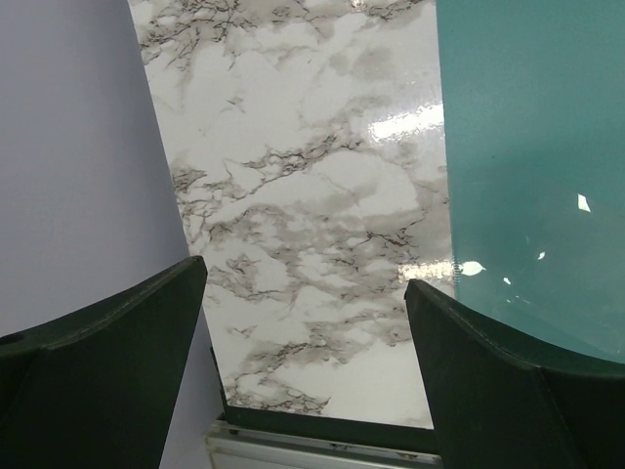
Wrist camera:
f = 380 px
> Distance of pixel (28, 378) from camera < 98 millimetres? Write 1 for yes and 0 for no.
1
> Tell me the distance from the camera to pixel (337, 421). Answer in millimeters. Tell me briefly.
The distance from the camera to pixel (337, 421) is 337 millimetres.
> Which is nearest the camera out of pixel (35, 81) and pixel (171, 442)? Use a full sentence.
In the depth comparison of pixel (35, 81) and pixel (171, 442), the closer one is pixel (35, 81).
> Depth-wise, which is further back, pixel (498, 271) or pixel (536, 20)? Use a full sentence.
Ranking pixel (498, 271) and pixel (536, 20) by depth, the farther comes out as pixel (498, 271).
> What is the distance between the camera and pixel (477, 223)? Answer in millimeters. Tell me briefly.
From the lens, pixel (477, 223) is about 248 millimetres away.
